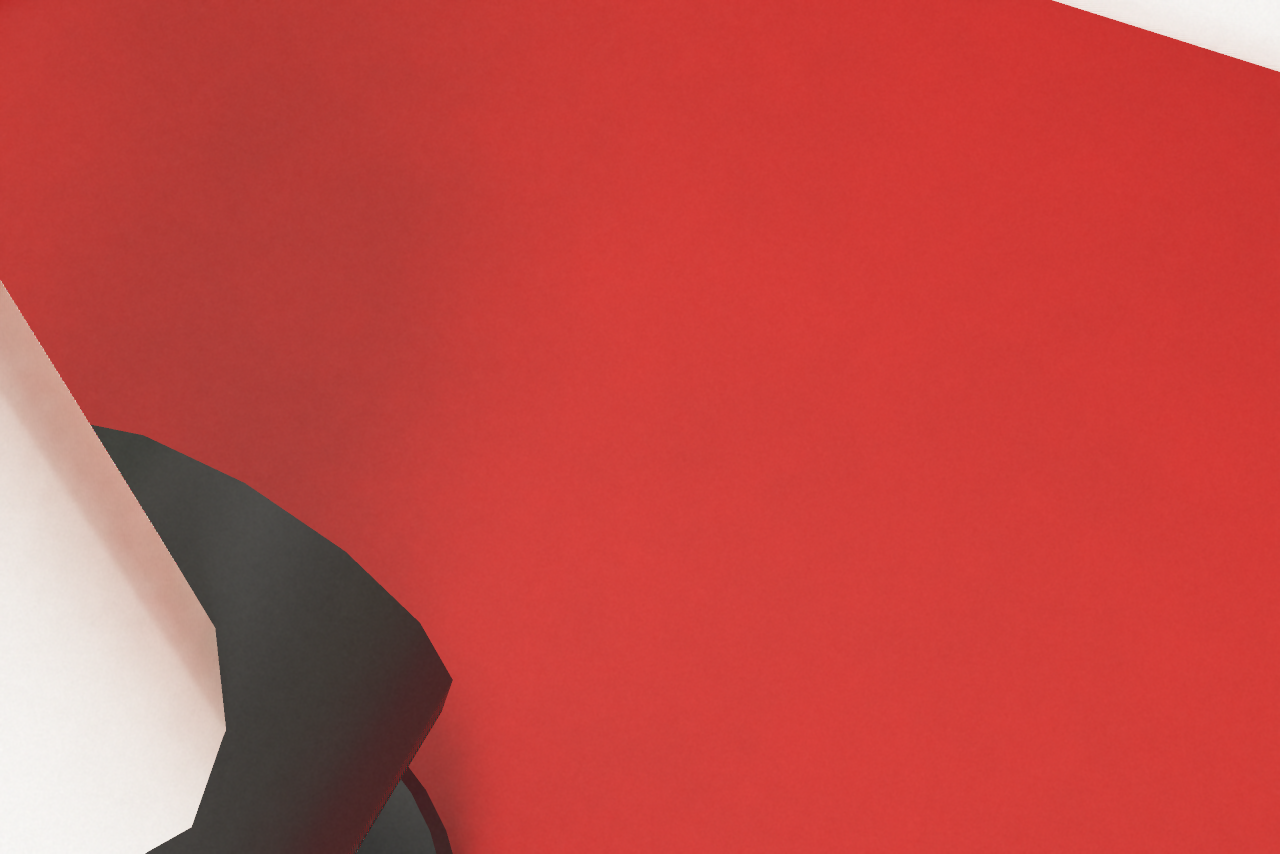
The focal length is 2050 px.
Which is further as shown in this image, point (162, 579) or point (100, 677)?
point (162, 579)

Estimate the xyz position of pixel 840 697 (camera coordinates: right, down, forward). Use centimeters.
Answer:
(5.6, 7.6, 57.6)

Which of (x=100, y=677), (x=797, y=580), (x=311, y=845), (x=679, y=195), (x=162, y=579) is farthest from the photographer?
(x=679, y=195)

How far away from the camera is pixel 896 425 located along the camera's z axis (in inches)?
24.45

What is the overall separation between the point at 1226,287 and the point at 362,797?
352 millimetres

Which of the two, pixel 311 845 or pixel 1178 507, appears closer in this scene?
pixel 311 845

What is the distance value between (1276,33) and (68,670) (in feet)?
0.784

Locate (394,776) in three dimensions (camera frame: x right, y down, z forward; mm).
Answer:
(-51, 73, 430)

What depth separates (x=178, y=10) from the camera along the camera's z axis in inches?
27.76

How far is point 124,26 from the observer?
2.302 feet

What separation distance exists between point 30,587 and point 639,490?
0.309 metres

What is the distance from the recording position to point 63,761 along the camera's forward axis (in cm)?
34.4

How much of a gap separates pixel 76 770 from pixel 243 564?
0.210 feet

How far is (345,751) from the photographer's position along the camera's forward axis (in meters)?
0.409

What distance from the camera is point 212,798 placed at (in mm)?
387

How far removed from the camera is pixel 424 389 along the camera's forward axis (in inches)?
24.71

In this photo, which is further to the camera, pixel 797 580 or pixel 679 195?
pixel 679 195

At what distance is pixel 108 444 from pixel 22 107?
0.308 metres

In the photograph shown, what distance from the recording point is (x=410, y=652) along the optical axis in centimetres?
42.1

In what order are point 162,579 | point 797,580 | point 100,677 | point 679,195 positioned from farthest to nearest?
point 679,195 → point 797,580 → point 162,579 → point 100,677

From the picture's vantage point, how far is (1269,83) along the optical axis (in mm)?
688

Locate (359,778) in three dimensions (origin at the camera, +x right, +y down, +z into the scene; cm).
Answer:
(-5.7, 7.1, 41.7)

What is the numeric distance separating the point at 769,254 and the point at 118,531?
0.343 metres
